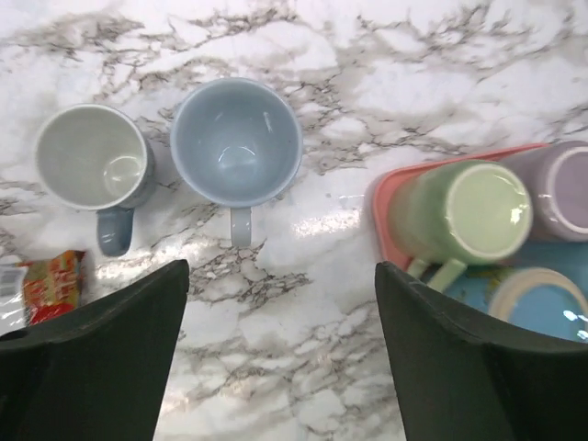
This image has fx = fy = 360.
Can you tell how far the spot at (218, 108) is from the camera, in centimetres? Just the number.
25.3

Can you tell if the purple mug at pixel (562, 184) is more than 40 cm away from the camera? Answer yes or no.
No.

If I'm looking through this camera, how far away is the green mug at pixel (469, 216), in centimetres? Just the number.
26.5

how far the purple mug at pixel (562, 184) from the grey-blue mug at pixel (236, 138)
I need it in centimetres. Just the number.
26.4

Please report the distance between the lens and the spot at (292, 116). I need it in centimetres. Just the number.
24.2

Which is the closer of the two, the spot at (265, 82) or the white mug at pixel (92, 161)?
white mug at pixel (92, 161)

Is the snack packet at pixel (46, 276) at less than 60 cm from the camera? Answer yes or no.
Yes.

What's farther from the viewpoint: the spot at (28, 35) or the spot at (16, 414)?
spot at (28, 35)

